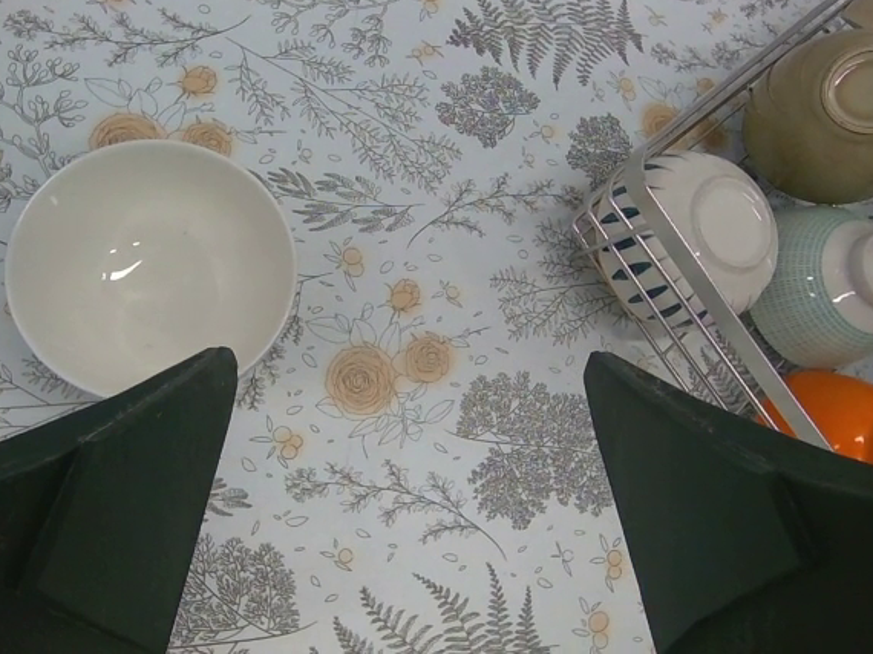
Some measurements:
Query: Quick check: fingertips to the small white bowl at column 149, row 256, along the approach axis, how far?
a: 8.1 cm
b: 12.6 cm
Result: b
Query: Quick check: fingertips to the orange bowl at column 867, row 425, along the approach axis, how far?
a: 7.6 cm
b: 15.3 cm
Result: a
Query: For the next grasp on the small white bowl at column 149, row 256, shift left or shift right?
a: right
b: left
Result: b
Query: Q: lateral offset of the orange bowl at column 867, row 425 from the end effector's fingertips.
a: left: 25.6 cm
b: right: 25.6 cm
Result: b
